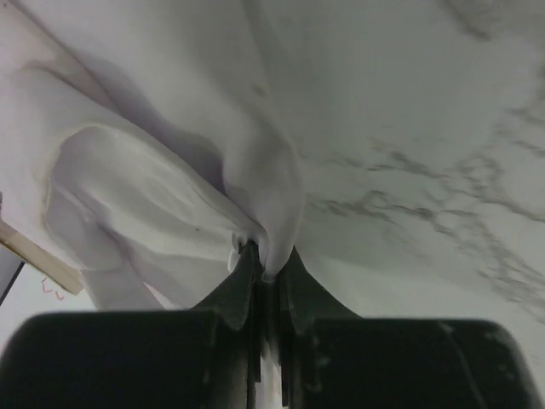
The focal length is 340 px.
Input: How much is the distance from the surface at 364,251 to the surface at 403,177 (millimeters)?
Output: Around 41 mm
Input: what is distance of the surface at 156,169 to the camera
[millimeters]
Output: Around 135 mm
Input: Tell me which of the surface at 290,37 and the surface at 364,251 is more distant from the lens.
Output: The surface at 364,251
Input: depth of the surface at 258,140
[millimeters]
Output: Around 107 mm
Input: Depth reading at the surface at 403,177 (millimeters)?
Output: Around 91 mm
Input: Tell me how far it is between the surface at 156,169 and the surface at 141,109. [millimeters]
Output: Around 24 mm
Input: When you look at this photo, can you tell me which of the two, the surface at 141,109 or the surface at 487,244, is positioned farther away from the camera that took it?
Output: The surface at 141,109
